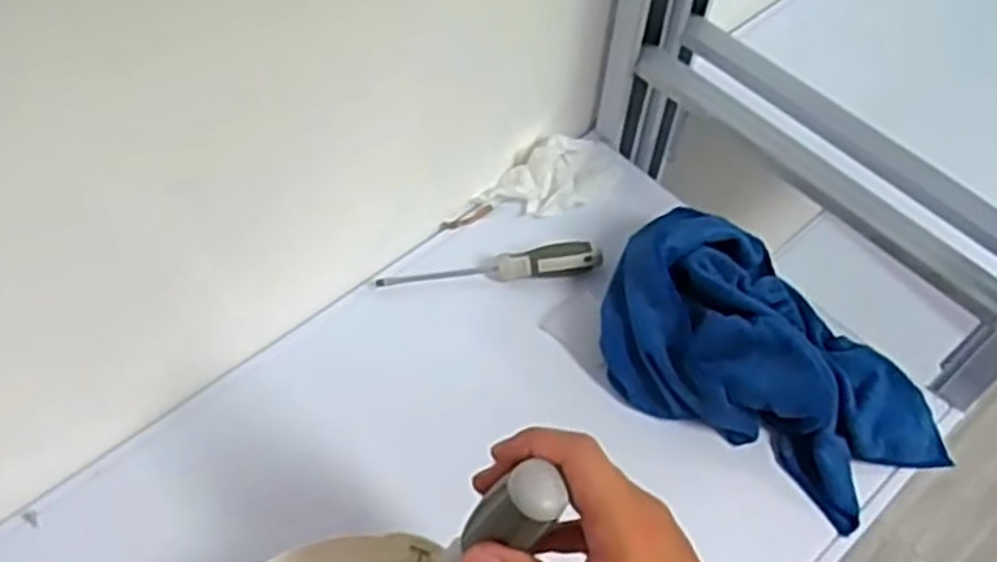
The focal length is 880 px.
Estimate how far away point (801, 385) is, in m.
0.622
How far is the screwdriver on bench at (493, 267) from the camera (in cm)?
72.5
